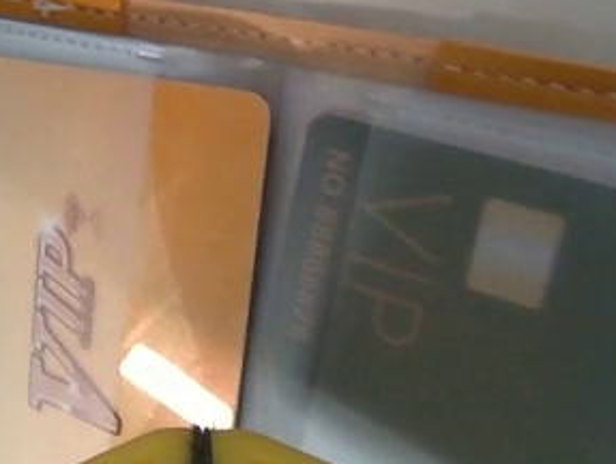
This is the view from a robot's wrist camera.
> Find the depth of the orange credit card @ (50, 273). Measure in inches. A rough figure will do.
around 5 inches
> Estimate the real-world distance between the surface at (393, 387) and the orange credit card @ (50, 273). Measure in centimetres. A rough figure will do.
around 5 centimetres
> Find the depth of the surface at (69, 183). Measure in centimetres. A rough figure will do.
around 11 centimetres
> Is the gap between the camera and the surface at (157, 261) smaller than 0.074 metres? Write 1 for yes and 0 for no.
0
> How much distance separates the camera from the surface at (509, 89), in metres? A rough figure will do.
around 0.10 metres
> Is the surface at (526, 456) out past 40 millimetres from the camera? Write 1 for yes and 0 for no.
1
